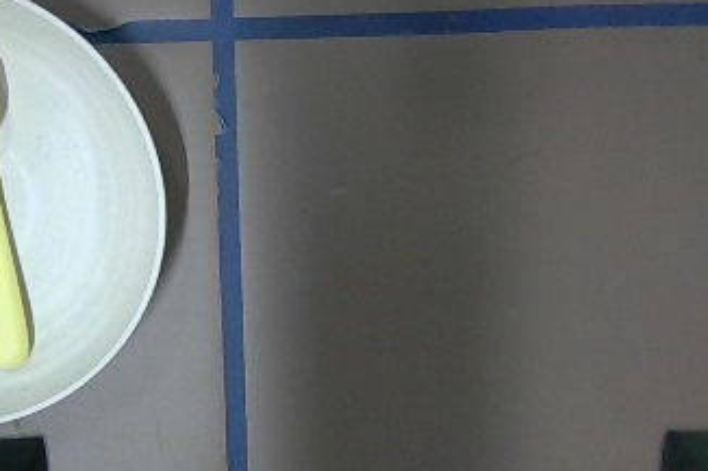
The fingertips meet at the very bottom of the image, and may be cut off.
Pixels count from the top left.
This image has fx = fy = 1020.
range to the plate near column 87, row 198 from gripper tips:
13 inches
